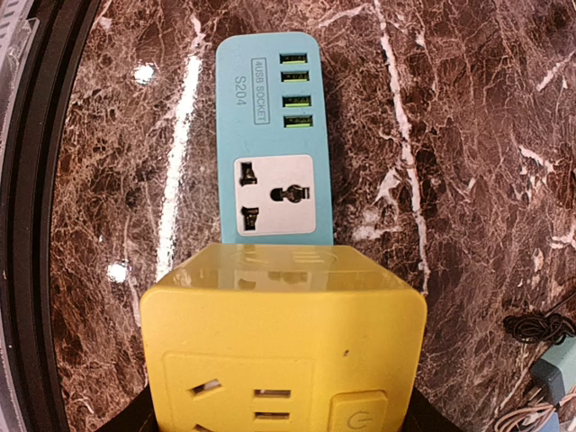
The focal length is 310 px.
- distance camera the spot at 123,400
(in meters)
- That's 0.079 meters.
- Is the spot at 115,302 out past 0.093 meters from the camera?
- Yes
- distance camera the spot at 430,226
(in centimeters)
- Roughly 16.2 centimeters from the viewpoint.
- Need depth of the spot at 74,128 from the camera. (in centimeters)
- Its depth is about 16.0 centimeters.
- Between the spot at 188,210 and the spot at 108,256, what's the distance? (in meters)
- Looks like 0.059 meters.
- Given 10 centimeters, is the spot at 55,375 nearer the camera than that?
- No
